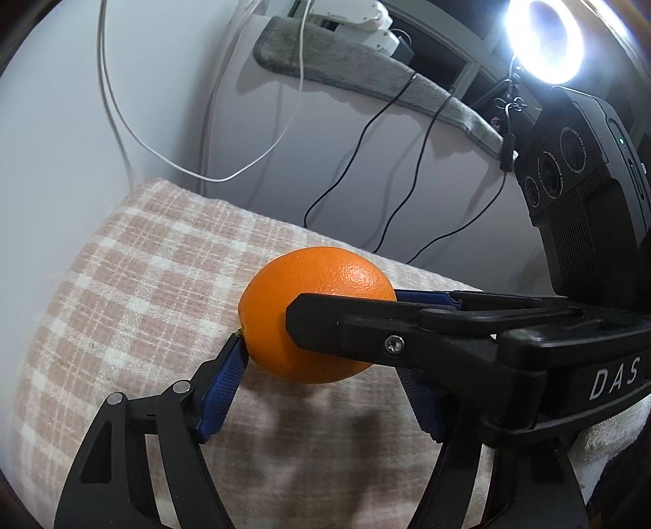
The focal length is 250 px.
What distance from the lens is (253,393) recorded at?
0.127m

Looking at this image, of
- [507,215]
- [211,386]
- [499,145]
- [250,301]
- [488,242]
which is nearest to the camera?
[211,386]

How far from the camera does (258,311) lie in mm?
97

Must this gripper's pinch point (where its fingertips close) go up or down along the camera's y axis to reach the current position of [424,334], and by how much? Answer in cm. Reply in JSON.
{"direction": "up", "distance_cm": 1.9}

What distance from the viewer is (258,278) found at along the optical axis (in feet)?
0.344

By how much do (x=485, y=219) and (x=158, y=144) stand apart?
0.557 meters

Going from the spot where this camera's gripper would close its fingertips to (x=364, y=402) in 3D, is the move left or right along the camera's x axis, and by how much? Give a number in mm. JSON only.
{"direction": "right", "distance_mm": 29}

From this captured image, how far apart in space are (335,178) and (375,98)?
0.145 metres

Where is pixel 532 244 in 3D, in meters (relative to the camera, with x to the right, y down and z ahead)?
(0.537, -0.066, 0.463)

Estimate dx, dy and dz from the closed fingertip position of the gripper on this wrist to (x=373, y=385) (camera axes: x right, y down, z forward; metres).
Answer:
(0.037, 0.045, 0.029)

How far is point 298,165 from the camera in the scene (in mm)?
367

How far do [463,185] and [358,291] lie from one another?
1.303 feet

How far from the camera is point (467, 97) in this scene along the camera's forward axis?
78.6cm

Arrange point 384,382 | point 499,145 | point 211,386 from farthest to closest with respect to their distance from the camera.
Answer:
point 499,145 > point 384,382 > point 211,386

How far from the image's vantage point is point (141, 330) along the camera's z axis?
0.389 feet

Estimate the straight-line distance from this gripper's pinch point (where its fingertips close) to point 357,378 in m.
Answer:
0.055

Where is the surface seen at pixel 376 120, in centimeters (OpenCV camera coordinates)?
(7.9, -21.6, 30.8)

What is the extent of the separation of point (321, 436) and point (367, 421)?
0.034 m

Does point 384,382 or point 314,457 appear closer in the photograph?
point 314,457

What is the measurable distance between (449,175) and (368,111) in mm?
178

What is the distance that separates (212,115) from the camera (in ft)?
0.964

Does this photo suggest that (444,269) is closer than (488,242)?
No

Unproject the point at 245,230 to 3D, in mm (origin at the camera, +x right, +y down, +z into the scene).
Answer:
(-64, -34, 203)

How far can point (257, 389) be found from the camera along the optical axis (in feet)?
0.425

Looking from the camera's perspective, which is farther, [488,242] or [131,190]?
[488,242]

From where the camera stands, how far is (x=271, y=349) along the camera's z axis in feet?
0.309

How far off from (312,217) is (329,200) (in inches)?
1.87
